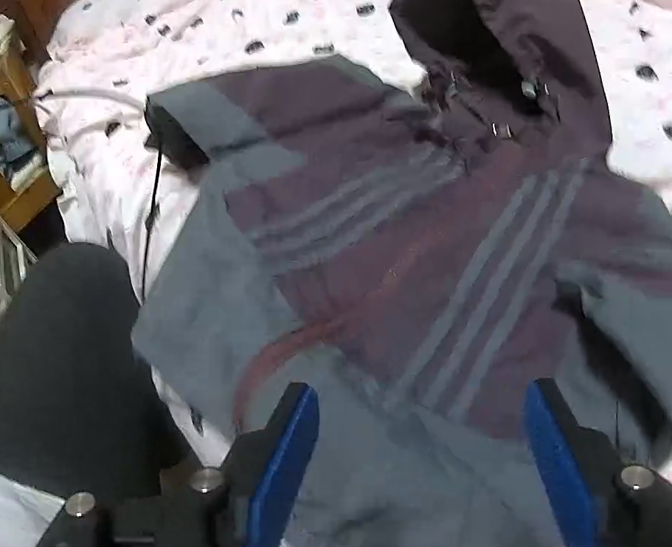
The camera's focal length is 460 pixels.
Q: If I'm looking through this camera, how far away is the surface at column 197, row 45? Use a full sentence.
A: Judging by eye, the surface at column 197, row 45 is 73.9 cm from the camera.
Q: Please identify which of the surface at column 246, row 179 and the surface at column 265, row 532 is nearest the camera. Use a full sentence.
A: Measured from the camera, the closer of the surface at column 246, row 179 and the surface at column 265, row 532 is the surface at column 265, row 532.
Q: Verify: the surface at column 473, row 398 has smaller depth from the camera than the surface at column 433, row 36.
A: yes
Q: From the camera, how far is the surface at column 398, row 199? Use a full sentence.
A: From where the picture was taken, the surface at column 398, row 199 is about 35.5 cm away.
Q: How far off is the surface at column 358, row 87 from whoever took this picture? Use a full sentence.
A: In camera coordinates, the surface at column 358, row 87 has a depth of 42.4 cm.
